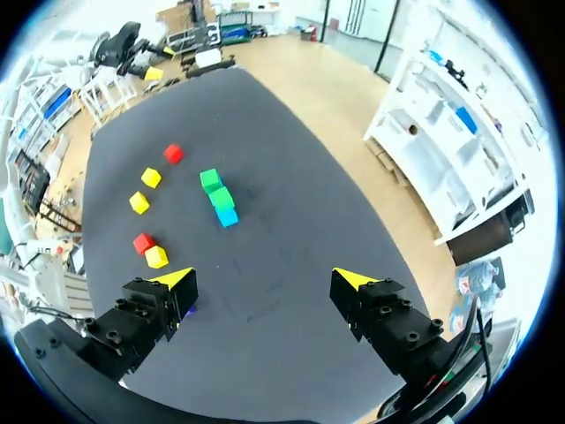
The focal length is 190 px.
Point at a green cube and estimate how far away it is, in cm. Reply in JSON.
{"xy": [222, 200], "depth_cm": 29.7}
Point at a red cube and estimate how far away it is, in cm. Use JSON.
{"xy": [173, 154], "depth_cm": 37.6}
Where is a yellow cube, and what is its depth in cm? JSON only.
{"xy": [155, 255], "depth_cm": 27.7}
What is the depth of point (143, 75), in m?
0.244
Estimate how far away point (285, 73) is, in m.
1.932
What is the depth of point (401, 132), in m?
1.066
